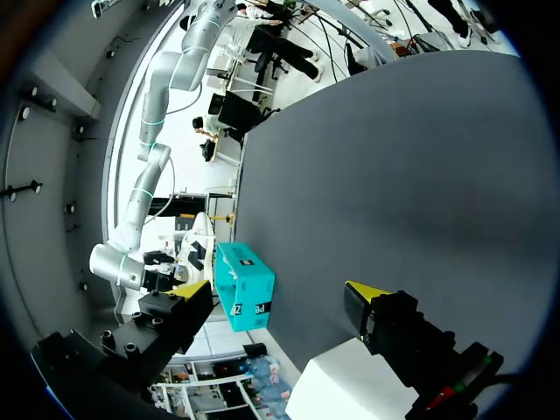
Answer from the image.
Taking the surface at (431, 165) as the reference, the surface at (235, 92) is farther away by 270.3 cm.
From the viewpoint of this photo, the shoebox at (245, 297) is 64.8 cm away.
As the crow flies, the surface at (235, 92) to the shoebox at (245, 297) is 359.7 cm.
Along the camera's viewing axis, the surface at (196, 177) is 308.4 cm out.
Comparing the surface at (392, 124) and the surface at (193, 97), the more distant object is the surface at (193, 97).
